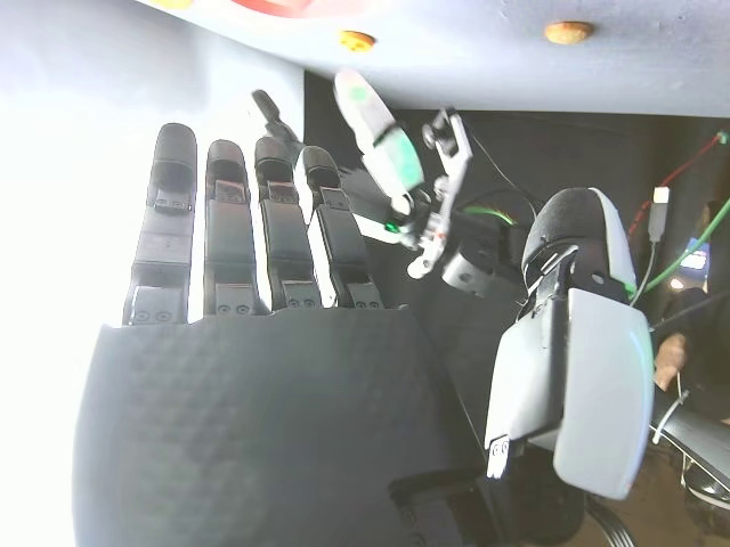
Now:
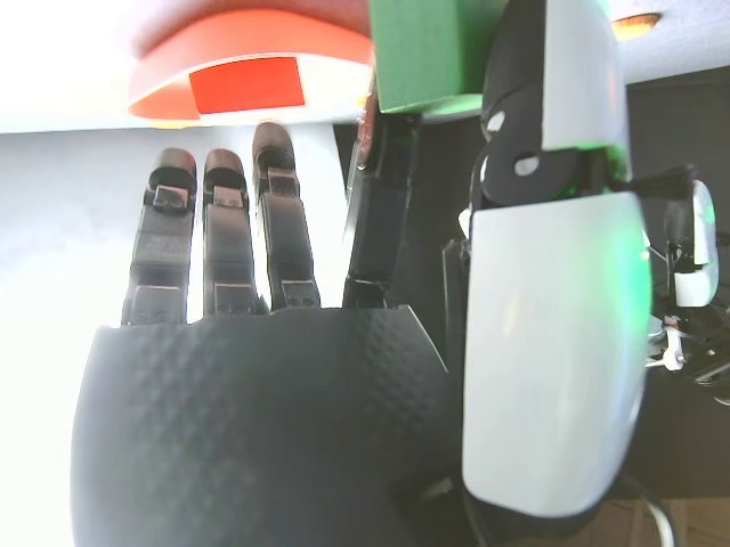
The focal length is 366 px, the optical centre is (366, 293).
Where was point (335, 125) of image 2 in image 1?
[306, 72]
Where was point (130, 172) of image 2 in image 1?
[99, 40]
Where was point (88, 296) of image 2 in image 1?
[23, 149]
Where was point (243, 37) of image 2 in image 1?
out of view
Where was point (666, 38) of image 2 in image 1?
[591, 58]
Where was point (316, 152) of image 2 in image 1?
[285, 90]
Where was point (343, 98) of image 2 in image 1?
[328, 36]
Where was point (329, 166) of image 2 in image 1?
[293, 109]
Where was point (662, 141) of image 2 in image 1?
[576, 168]
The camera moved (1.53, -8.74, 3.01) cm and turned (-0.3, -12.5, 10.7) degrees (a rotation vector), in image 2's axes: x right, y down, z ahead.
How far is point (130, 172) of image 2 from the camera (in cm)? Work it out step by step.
Match in image 1: (99, 40)
Lens distortion: too large to triangulate
Depth by eye: about 38.2 cm
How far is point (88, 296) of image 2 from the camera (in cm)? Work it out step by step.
Match in image 1: (23, 149)
Lens distortion: too large to triangulate
Depth by eye: about 36.3 cm
